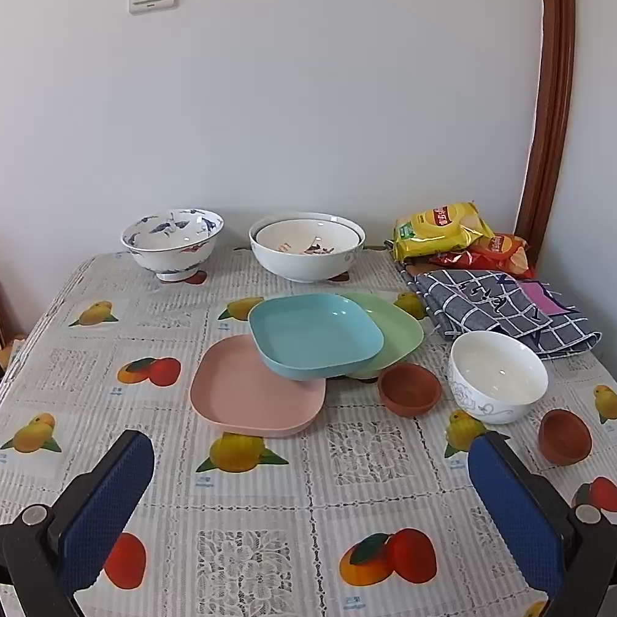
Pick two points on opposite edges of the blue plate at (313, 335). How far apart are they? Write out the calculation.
True size ≈ 14.2 cm
Edges: (255, 343), (379, 328)
Size in pixels = √((379 − 255)² + (343 − 328)²) = 125 px
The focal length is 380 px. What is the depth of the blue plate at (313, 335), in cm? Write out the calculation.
Depth = focal length × true size / size in pixels = 380 × 14.2 / 125 = 43.2 cm
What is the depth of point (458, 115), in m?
0.636
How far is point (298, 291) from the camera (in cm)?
59.4
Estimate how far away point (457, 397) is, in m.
0.380
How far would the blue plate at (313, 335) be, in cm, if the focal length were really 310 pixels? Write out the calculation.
Depth = focal length × true size / size in pixels = 310 × 14.2 / 125 = 35.2 cm
